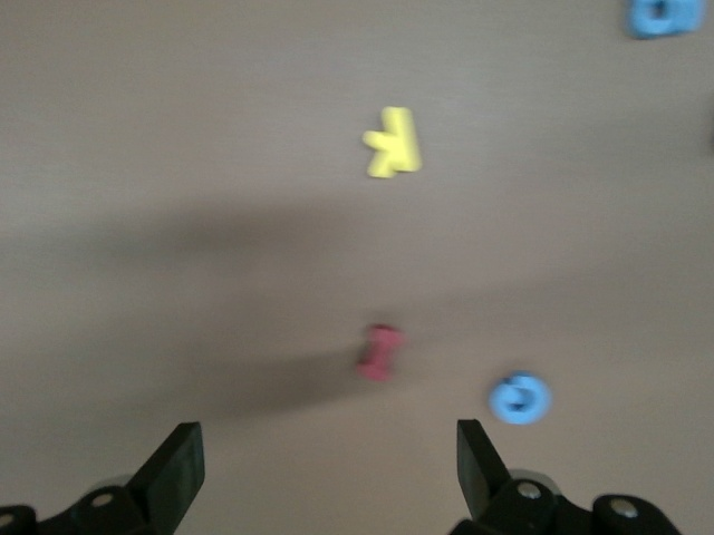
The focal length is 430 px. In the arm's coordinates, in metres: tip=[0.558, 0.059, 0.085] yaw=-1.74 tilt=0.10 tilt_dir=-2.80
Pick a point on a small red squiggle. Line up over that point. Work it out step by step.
Small red squiggle: at (379, 351)
Spot straight below the gripper: (331, 338)
Offset right in the image ≈ 0.028 m
Offset up in the image ≈ -0.007 m
Image right, in the arm's axes = (cos(yaw), sin(yaw)) = (cos(-1.74), sin(-1.74)) = (-0.168, -0.986)
Image up, in the arm's axes = (-sin(yaw), cos(yaw)) = (0.986, -0.168)
Move = offset right × image right + offset up × image up = 0.028 × (-0.168, -0.986) + (-0.007) × (0.986, -0.168) = (-0.012, -0.026) m
Goal = tip + move = (0.558, 0.059) + (-0.012, -0.026) = (0.546, 0.033) m
Length of the move = √((-0.012)² + (-0.026)²) = 0.029 m
Lined up to begin with (within 0.02 m)? 0.029 ≥ 0.02, so no
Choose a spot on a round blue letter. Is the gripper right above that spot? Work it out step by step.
Round blue letter: at (520, 398)
Spot straight below the gripper: (331, 338)
Offset right in the image ≈ 0.116 m
Offset up in the image ≈ -0.042 m
Image right, in the arm's axes = (cos(yaw), sin(yaw)) = (cos(-1.74), sin(-1.74)) = (-0.168, -0.986)
Image up, in the arm's axes = (-sin(yaw), cos(yaw)) = (0.986, -0.168)
Move = offset right × image right + offset up × image up = 0.116 × (-0.168, -0.986) + (-0.042) × (0.986, -0.168) = (-0.061, -0.107) m
Goal = tip + move = (0.558, 0.059) + (-0.061, -0.107) = (0.497, -0.048) m
Length of the move = √((-0.061)² + (-0.107)²) = 0.123 m
Lined up (within 0.02 m)? 0.123 ≥ 0.02, so no
